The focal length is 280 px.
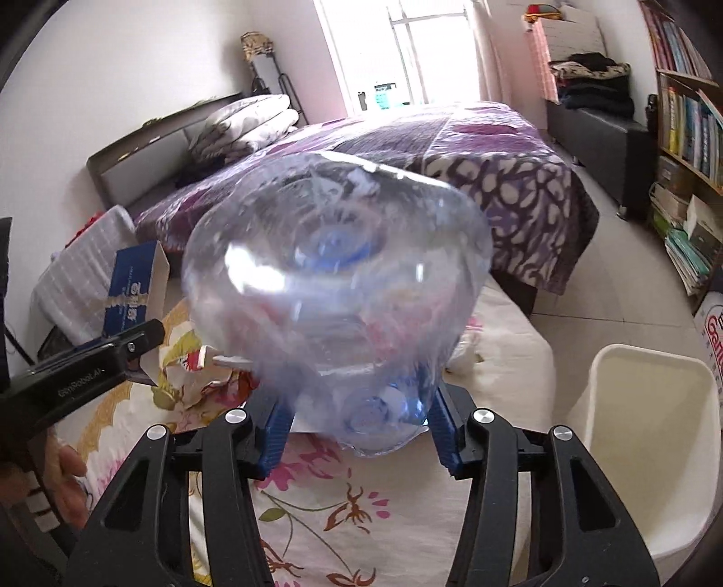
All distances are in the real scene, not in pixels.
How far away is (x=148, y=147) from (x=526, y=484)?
7.144ft

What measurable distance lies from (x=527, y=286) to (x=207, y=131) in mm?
1846

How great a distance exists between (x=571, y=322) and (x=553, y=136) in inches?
74.84

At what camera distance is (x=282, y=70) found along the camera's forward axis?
202.3cm

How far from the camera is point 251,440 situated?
0.069m

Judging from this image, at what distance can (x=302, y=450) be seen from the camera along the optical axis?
22.4 centimetres

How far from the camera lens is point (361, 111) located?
2338 mm

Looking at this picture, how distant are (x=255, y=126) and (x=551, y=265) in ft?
5.941

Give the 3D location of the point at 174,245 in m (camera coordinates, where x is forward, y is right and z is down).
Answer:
(0.931, -0.759, -0.202)

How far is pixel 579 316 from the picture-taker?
1.726 feet

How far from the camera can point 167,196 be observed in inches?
55.42

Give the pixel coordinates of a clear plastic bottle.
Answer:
(335,280)

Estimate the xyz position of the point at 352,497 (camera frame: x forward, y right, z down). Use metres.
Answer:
(0.183, -0.008, 0.165)

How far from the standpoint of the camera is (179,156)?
1450 millimetres

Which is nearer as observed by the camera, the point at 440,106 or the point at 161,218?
the point at 161,218

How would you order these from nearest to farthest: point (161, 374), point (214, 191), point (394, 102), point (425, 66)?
point (161, 374), point (214, 191), point (425, 66), point (394, 102)

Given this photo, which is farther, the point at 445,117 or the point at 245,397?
the point at 445,117

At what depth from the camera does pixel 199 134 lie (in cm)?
135.5
